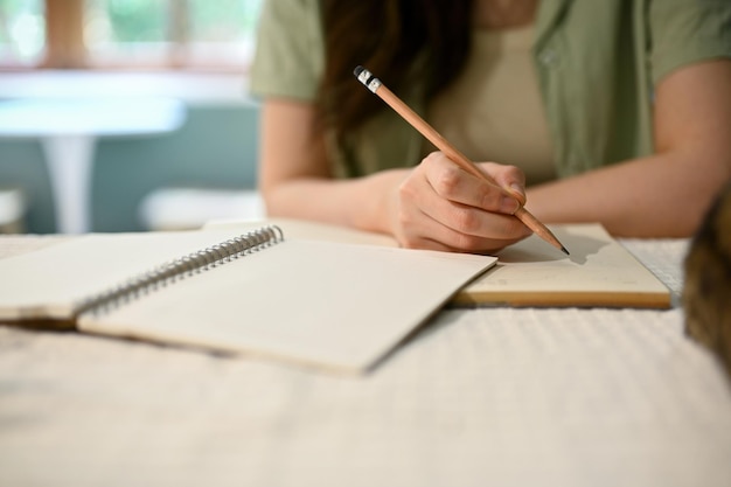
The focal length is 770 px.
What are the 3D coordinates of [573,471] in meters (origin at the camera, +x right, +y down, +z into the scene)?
(0.08, 0.08, 0.28)

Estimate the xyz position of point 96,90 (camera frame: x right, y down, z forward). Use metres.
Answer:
(-0.96, -0.54, 2.75)

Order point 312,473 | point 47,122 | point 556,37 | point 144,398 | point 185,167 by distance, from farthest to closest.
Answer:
point 185,167 > point 47,122 > point 556,37 > point 144,398 > point 312,473

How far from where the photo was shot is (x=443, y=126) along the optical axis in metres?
1.05

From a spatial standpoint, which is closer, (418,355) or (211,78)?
(418,355)

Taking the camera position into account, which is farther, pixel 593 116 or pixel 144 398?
pixel 593 116

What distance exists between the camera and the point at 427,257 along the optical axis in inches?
22.2

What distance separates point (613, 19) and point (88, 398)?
0.89 meters

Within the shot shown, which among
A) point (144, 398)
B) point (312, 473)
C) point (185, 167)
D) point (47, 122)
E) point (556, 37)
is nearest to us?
point (312, 473)

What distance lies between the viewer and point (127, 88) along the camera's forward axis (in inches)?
109

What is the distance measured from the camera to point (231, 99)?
8.85 feet

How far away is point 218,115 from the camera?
2.70 m

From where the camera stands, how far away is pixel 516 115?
3.44 feet

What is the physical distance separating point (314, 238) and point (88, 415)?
1.15 ft

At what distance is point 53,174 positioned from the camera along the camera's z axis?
248cm

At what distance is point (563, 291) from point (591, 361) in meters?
0.11

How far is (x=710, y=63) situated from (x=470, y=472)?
755 mm

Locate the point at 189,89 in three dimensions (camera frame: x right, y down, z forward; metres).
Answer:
(-0.62, -0.55, 2.75)

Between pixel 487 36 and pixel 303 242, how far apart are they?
1.92 feet

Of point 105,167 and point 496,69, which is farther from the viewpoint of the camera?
point 105,167

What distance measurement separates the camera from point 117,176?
2701 mm

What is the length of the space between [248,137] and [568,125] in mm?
1791

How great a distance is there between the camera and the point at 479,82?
105cm
